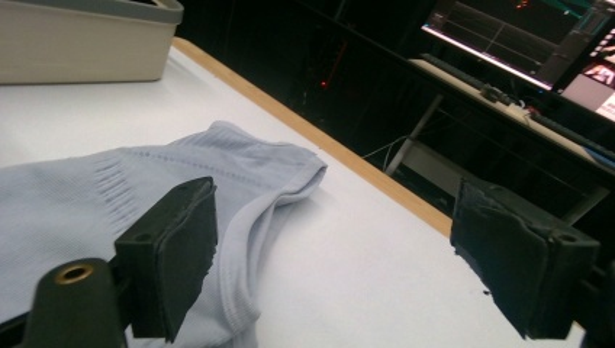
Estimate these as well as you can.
distant one of the spot at (440, 55), the spot at (382, 321):
spot at (440, 55)
distance from camera to the monitors at (522, 36) (cm):
129
nearest pick (the spot at (557, 295), the spot at (16, 76)):
spot at (557, 295)
viewer distance to the spot at (287, 144) (cm):
31
distance from camera to the spot at (18, 222) (cm):
14
